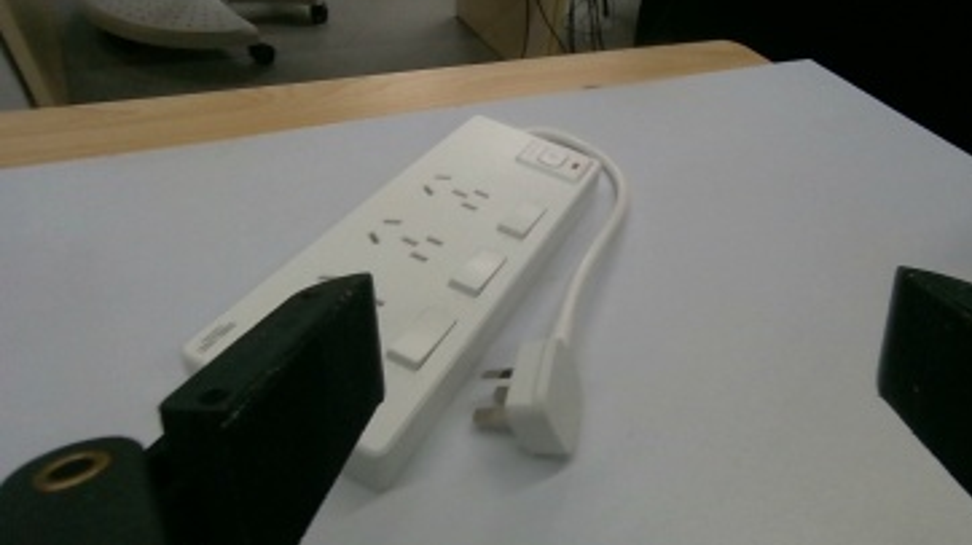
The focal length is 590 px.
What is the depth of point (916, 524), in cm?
23.3
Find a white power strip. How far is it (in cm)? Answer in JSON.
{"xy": [452, 234], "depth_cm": 27.3}
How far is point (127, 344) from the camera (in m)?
0.231
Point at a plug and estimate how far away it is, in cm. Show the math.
Position in the image: (535, 412)
Edge pixels: (521, 444), (547, 340)
Span in pixels = √((547 − 521)² + (444 − 340)²) = 107 px
Actual span ≈ 3.9 cm
Distance from the camera = focal length × actual span ÷ span in pixels = 590 × 3.9 ÷ 107 = 21.5 cm
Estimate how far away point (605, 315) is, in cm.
28.9
